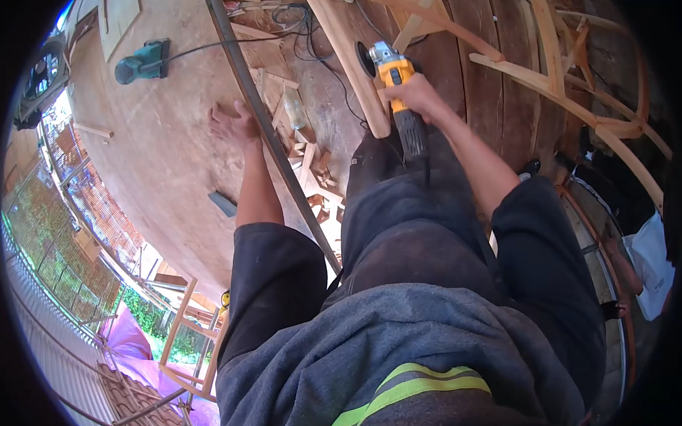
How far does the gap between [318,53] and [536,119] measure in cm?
141.7

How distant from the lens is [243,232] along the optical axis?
0.316m

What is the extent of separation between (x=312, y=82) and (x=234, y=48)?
75.8cm

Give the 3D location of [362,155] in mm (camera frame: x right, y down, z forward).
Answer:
(84, -226, 847)

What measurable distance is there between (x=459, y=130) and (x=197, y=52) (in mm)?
568

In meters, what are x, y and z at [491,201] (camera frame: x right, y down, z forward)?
(0.245, -0.018, 0.300)

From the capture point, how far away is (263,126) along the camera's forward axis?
1.590 ft

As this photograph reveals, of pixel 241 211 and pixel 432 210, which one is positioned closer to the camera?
pixel 241 211

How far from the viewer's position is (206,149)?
51.1cm

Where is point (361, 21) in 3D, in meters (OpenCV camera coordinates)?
(0.096, -0.925, 0.768)

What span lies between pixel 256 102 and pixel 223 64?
13.2 centimetres

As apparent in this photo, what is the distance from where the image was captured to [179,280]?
6.803ft

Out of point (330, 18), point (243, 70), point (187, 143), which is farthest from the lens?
point (187, 143)

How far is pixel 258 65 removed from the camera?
3.074 feet

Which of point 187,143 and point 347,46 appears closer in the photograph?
point 347,46

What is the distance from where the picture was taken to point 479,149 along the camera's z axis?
0.291 m

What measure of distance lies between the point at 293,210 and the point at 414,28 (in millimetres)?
741

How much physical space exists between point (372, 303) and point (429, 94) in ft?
1.129

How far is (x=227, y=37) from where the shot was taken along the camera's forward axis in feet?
1.064

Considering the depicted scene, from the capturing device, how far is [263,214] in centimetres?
35.2

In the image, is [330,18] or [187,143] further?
[187,143]

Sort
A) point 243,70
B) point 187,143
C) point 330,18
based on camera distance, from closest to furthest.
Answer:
point 330,18, point 243,70, point 187,143

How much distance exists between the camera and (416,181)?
56.5cm
